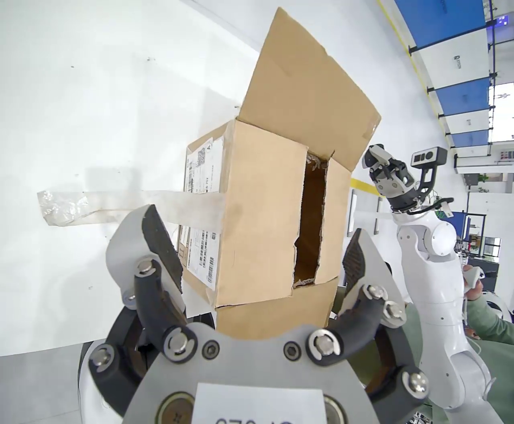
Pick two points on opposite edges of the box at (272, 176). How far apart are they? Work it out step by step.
Physical size ≈ 33.2 cm
Edges: (187, 154), (348, 196)
Size in pixels = √((348 - 187)² + (196 - 154)²) = 166 px
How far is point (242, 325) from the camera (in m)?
0.261
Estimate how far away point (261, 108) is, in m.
0.231
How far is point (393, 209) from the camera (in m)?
0.436
